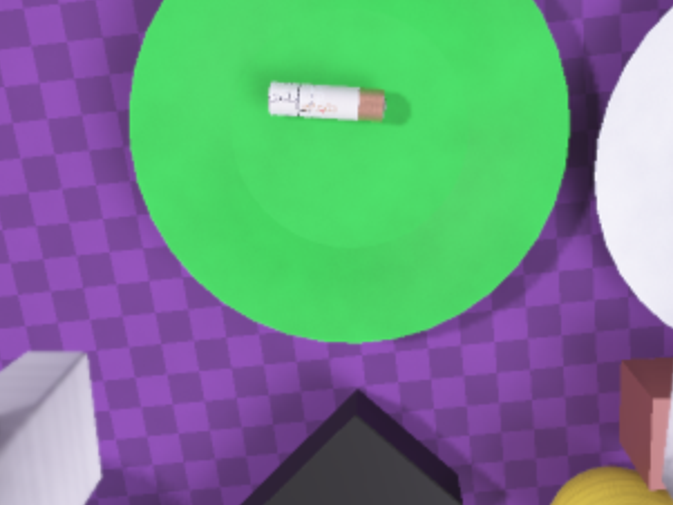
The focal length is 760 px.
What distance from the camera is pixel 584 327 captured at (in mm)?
367

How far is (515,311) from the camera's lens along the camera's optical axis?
0.367m

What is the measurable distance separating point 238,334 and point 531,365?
146mm

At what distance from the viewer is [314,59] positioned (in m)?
0.338

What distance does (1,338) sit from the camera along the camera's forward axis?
38.4 cm

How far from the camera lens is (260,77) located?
341mm

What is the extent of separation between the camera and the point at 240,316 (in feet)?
1.229

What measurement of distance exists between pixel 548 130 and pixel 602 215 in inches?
1.83

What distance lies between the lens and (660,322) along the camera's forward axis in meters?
0.364

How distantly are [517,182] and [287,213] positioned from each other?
0.106 metres

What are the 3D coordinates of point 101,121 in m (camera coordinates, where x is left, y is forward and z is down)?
(0.108, 0.354, -0.060)

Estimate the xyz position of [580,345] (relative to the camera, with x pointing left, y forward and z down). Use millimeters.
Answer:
(-120, 369, 46)

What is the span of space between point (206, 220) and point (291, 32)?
92 millimetres

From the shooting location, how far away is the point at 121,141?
35.6cm
